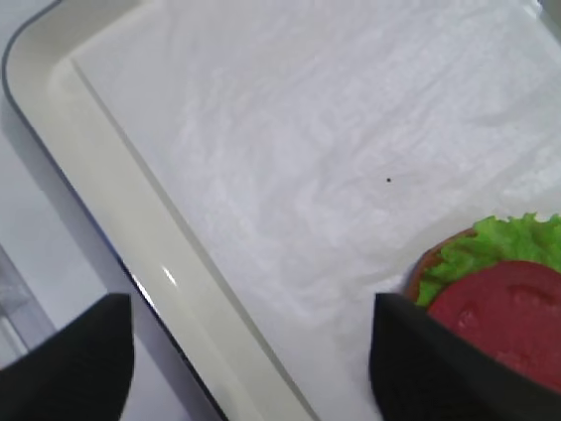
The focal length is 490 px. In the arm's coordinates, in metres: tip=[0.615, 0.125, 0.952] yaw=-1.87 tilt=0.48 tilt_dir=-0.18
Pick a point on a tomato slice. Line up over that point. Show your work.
Tomato slice: at (513, 323)
Where the gripper would land: (266, 297)
Error right in the picture: about 0.105 m
Error up in the picture: about -0.008 m
Picture right, in the arm's axes = (cos(yaw), sin(yaw)) = (cos(-1.87), sin(-1.87)) = (-0.295, -0.956)
Picture up, in the arm's axes = (-sin(yaw), cos(yaw)) = (0.956, -0.295)
Move = error right * picture right + error up * picture up = 0.105 * (-0.295, -0.956) + (-0.008) * (0.956, -0.295) = (-0.039, -0.098) m
New position = tip + move = (0.615, 0.125) + (-0.039, -0.098) = (0.576, 0.027) m
Length of the move = sqrt((-0.039)^2 + (-0.098)^2) = 0.105 m
Lined up before the move (within 0.02 m)? 0.105 >= 0.02, so no
